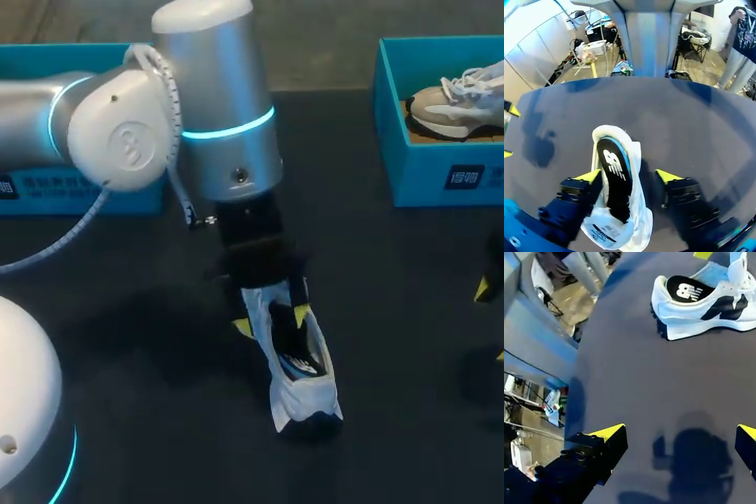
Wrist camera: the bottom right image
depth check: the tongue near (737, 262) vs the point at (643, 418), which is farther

the point at (643, 418)

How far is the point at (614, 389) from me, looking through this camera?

0.319 m

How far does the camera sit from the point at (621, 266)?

0.478 m

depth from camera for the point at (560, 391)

0.972 m

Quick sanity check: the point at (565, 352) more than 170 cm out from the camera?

no

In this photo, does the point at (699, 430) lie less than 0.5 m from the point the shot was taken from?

yes

